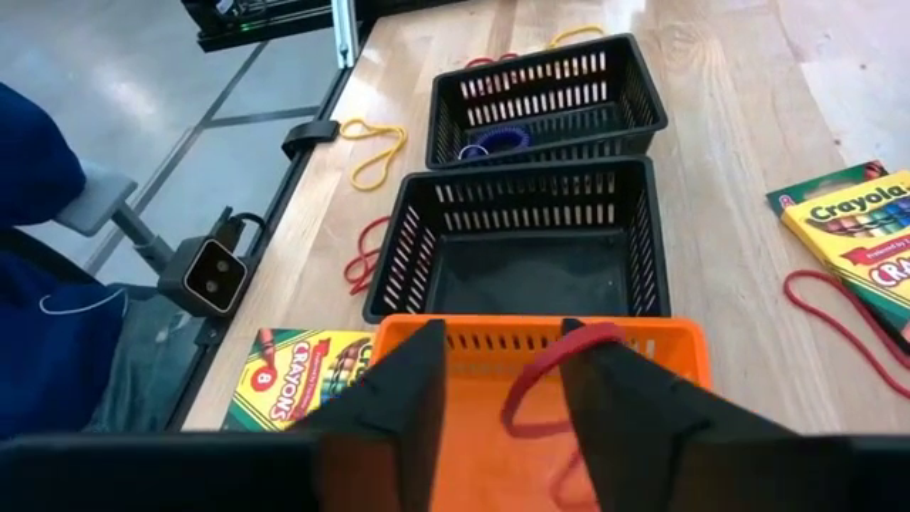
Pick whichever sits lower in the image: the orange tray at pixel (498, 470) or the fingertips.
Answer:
The orange tray at pixel (498, 470).
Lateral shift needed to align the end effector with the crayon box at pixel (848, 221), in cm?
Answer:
21.1 cm to the right.
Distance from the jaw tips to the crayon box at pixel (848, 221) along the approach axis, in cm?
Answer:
~15.3 cm.
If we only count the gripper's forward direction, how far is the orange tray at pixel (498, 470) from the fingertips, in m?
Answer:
~0.087 m.
